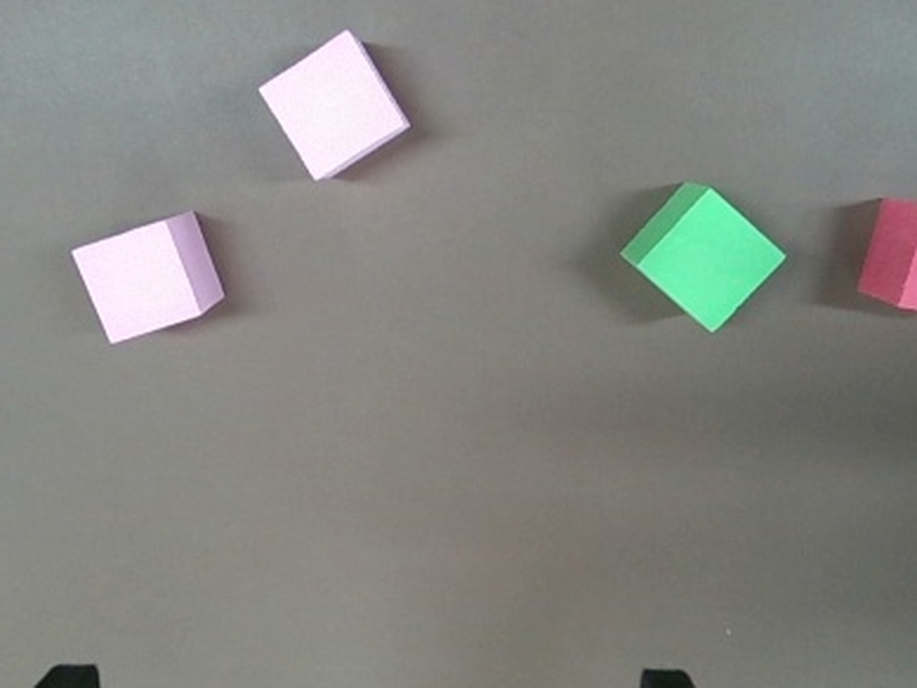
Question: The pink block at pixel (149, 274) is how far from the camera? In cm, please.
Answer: 54.0 centimeters.

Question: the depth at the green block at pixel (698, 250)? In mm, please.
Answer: About 526 millimeters.

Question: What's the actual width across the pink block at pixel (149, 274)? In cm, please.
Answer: It's about 7.6 centimeters across.

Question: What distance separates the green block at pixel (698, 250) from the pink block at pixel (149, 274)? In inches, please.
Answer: Just about 12.6 inches.

